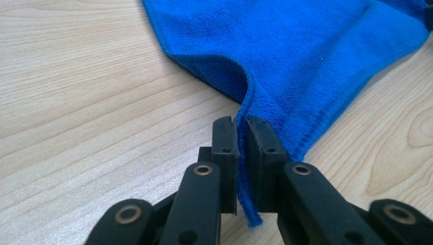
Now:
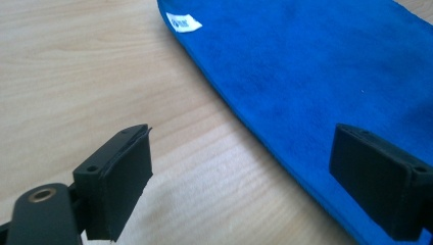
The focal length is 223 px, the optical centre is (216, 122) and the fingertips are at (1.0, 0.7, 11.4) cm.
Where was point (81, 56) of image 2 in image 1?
[58, 16]
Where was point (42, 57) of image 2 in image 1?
[13, 15]
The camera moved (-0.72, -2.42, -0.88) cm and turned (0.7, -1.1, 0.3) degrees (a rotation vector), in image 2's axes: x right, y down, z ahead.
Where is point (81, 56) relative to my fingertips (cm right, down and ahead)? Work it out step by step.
Same point in image 1: (58, 16)
Lens distortion: small
With the camera's turn undone = (58, 16) rotated by (-0.7, 1.1, -0.3) degrees = (65, 21)
Disparity in y = 21 − 56 = -35 px
Pixels from centre = 21 − 122 = -101 px
Depth = (focal length × move down − pixels from centre × move ahead) ÷ disparity = (223 × (-2.42) − (-101) × (-0.88)) ÷ (-35) = (-539.66 − 88.88) ÷ (-35) = -628.54 ÷ (-35) = 18.0 cm
Right of the camera ≈ -11.1 cm
Down from the camera ≈ -5.4 cm
Offset = (right, down, depth) − fingertips = (-11.1, -5.4, 18.0) − (1.0, 0.7, 11.4) = (-12.1, -6.1, 6.6) cm
Would closing now pinch that exact spot? no
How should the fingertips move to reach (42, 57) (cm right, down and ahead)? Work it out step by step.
Same point in image 1: (13, 15)
Lens distortion: small
With the camera's turn undone = (13, 15) rotated by (-0.7, 1.1, -0.3) degrees = (21, 21)
Disparity in y = 21 − 57 = -36 px
Pixels from centre = 21 − 122 = -101 px
Depth = (focal length × move down − pixels from centre × move ahead) ÷ disparity = (223 × (-2.42) − (-101) × (-0.88)) ÷ (-36) = (-539.66 − 88.88) ÷ (-36) = -628.54 ÷ (-36) = 17.5 cm
Right of the camera ≈ -13.9 cm
Down from the camera ≈ -5.2 cm
Offset = (right, down, depth) − fingertips = (-13.9, -5.2, 17.5) − (1.0, 0.7, 11.4) = (-14.9, -5.9, 6.1) cm
Would closing now pinch that exact spot? no
